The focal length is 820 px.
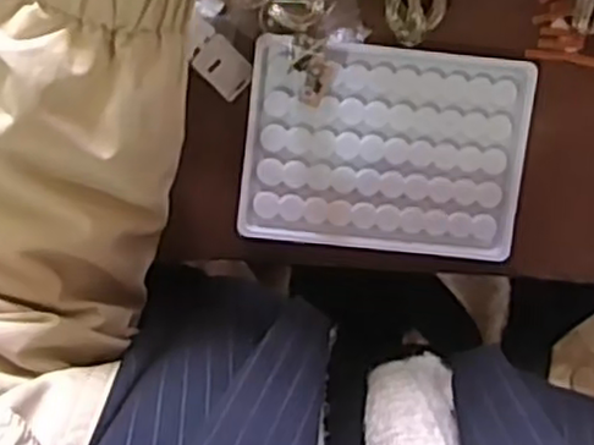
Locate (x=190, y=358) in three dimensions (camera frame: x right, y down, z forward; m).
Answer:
(-0.042, 0.053, 0.322)

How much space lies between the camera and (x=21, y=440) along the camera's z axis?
9.69 inches

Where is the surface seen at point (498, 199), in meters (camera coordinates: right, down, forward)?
(0.096, -0.011, 0.392)

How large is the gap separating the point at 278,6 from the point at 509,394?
19.3 centimetres

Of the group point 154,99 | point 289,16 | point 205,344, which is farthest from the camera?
point 289,16

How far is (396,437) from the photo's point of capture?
0.302 m

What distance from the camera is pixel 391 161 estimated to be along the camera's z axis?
388 mm

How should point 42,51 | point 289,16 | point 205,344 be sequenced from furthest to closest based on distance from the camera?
point 289,16 > point 205,344 > point 42,51

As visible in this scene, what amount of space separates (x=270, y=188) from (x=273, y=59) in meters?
0.061

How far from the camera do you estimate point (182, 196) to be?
39.4cm

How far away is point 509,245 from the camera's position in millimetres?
393

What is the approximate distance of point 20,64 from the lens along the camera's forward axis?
25.8cm

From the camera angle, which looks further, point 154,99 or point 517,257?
point 517,257

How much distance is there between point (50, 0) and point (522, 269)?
250 mm

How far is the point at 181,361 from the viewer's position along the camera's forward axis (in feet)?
1.052

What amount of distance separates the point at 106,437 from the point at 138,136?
0.342 feet

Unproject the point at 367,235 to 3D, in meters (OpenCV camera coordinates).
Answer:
(0.034, 0.006, 0.393)

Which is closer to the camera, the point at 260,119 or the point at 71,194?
the point at 71,194

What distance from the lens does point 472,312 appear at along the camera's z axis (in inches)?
18.23

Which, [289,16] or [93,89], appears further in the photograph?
[289,16]

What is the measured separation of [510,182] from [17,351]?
0.762ft

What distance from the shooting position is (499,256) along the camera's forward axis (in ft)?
1.294

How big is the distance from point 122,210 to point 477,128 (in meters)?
0.176
